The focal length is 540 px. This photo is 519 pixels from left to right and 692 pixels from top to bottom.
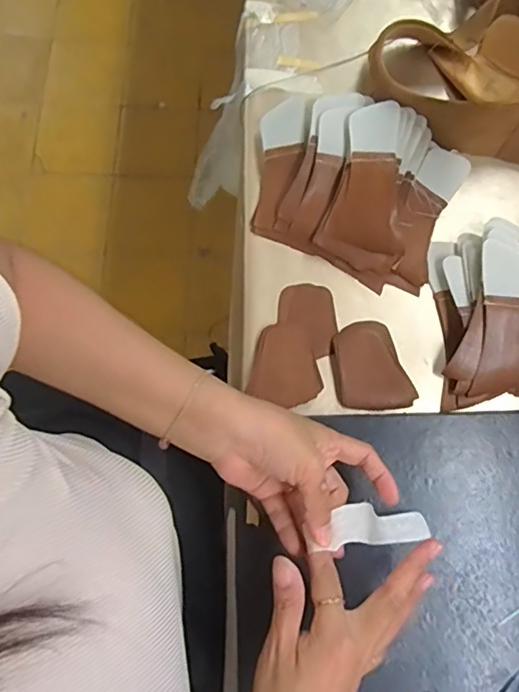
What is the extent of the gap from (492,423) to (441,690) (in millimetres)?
216

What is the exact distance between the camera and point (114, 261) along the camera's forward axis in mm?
1297

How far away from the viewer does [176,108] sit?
1.366 m

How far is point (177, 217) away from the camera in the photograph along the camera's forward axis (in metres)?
1.301

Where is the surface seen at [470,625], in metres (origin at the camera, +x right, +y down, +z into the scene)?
(0.175, 0.226, 0.447)

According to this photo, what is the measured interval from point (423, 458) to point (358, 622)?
16.0 cm

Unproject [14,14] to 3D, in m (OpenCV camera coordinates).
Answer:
(-0.639, -0.879, 1.439)

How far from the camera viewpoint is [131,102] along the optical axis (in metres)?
1.376

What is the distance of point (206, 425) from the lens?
37.5 cm

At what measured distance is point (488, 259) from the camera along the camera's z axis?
488 mm

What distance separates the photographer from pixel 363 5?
1.945 feet

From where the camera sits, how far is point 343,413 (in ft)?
1.647

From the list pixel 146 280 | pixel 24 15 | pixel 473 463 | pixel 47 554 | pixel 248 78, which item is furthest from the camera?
pixel 24 15

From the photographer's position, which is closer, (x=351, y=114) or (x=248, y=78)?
(x=351, y=114)

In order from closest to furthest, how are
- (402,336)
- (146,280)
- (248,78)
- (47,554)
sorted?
(47,554) → (402,336) → (248,78) → (146,280)

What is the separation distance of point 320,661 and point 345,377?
23.4 cm

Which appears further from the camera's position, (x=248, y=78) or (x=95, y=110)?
(x=95, y=110)

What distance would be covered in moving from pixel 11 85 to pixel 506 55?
1317mm

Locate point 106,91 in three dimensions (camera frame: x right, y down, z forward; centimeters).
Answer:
(-38.6, -65.8, 139.1)

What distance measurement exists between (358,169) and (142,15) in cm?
124.7

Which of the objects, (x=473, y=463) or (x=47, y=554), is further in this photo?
(x=473, y=463)

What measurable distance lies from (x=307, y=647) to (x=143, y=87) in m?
1.381

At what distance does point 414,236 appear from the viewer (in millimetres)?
514
